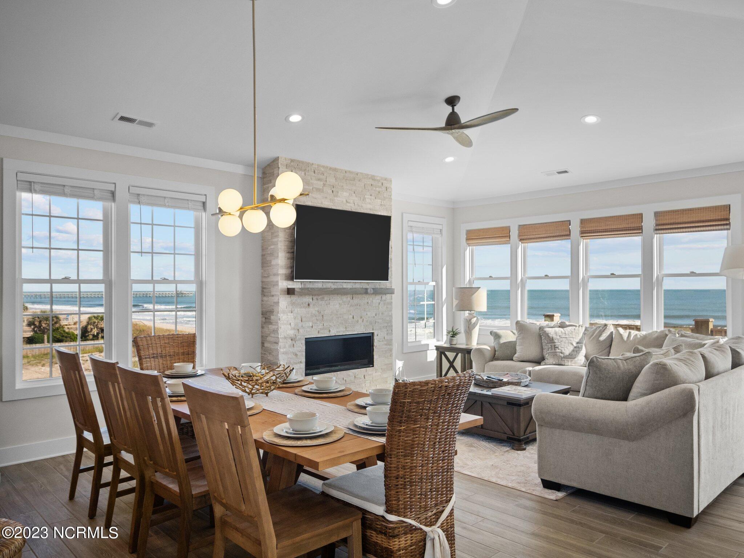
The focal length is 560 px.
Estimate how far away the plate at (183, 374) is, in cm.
421.9
